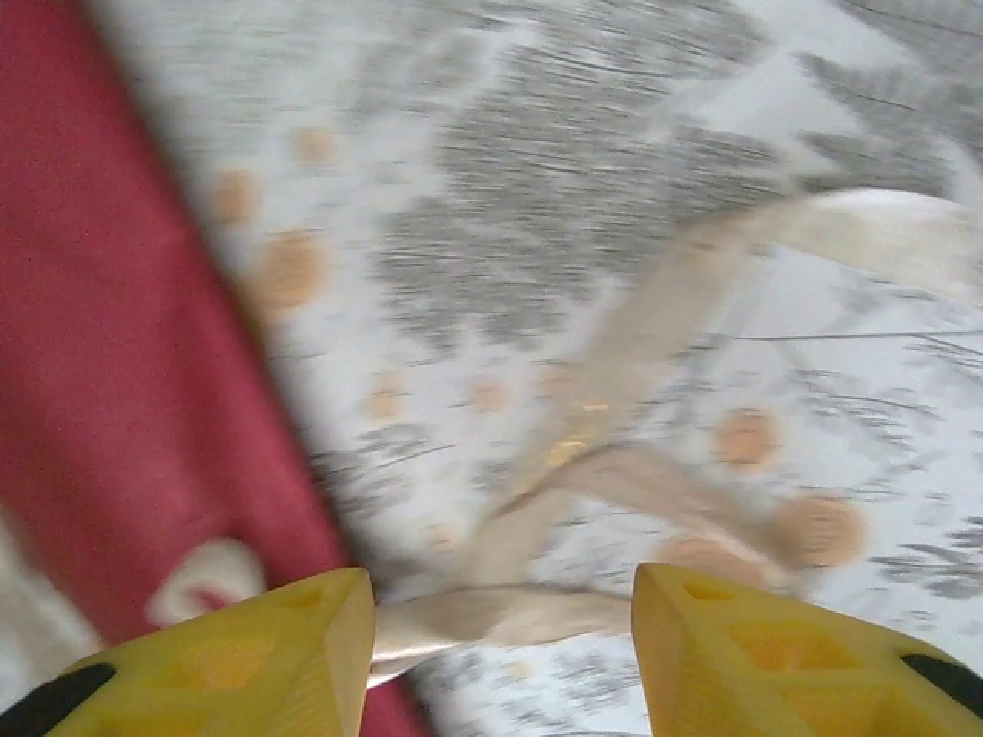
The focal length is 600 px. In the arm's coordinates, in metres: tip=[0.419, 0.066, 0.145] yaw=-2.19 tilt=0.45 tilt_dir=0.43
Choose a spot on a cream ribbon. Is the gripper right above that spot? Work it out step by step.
Cream ribbon: at (913, 238)
Spot straight below the gripper: (641, 395)
Gap right in the image ≈ 0.075 m
Gap up in the image ≈ 0.053 m
Image right, in the arm's axes = (cos(yaw), sin(yaw)) = (cos(-2.19), sin(-2.19)) = (-0.580, -0.814)
Image up, in the arm's axes = (-sin(yaw), cos(yaw)) = (0.814, -0.580)
Move = gap right · image right + gap up · image up = 0.075 · (-0.580, -0.814) + 0.053 · (0.814, -0.580) = (0.000, -0.092) m
New position = tip + move = (0.419, 0.066) + (0.000, -0.092) = (0.419, -0.026) m
Distance to move = √(0.000² + (-0.092)²) = 0.092 m
Lined up (within 0.02 m)? 0.092 ≥ 0.02, so no
